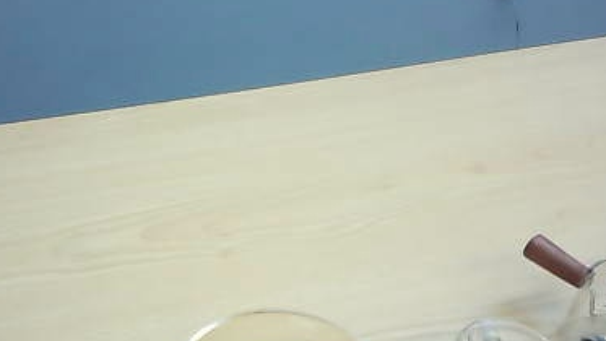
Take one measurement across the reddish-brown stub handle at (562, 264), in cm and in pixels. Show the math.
True size ≈ 4.5 cm
Opposite edges: (529, 242), (585, 280)
Apparent size = √((585 − 529)² + (280 − 242)²) = 68 px
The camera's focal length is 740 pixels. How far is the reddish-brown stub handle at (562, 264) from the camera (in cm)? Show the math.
Distance = focal length × true size / apparent size = 740 × 4.5 / 68 = 49.0 cm
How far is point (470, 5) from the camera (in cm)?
217.2
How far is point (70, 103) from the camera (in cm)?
187.1
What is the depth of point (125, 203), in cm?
59.7
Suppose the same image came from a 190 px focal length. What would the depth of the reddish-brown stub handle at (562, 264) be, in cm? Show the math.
Distance = focal length × true size / apparent size = 190 × 4.5 / 68 = 12.6 cm
